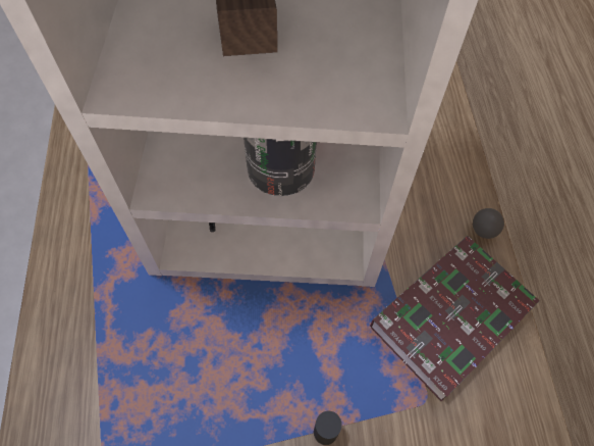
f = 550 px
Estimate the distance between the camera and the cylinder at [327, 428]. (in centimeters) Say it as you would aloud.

Fifty-eight centimetres.

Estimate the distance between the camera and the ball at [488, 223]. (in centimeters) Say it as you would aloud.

Seventy-three centimetres.

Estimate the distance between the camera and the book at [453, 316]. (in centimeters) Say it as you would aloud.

Sixty-seven centimetres.

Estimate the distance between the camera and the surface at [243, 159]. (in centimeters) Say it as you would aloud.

Sixty-one centimetres.

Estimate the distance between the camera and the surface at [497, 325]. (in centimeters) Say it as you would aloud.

Sixty-seven centimetres.

